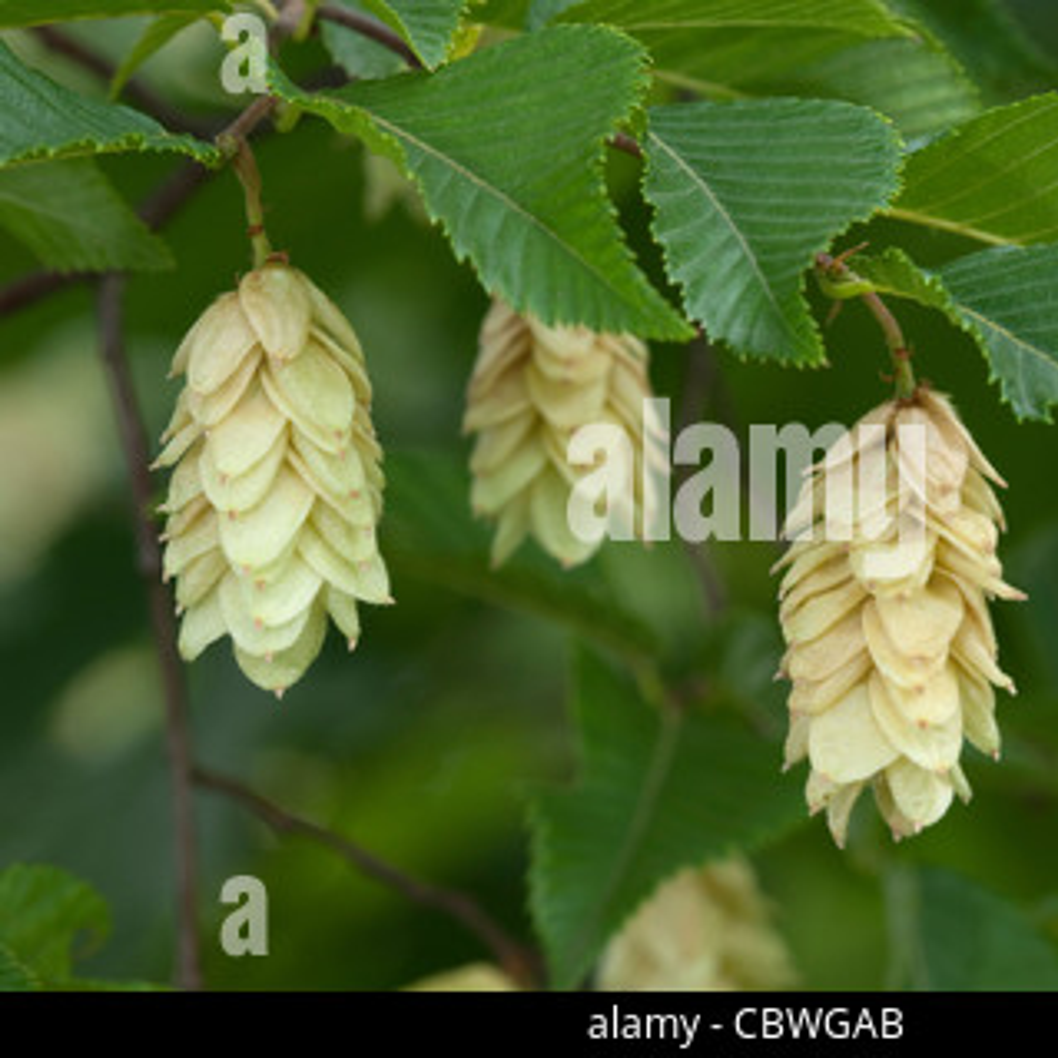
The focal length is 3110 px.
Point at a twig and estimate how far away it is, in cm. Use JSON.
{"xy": [160, 625], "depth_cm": 37.4}
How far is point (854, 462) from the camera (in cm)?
28.3
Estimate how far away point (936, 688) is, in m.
0.278
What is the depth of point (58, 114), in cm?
26.9
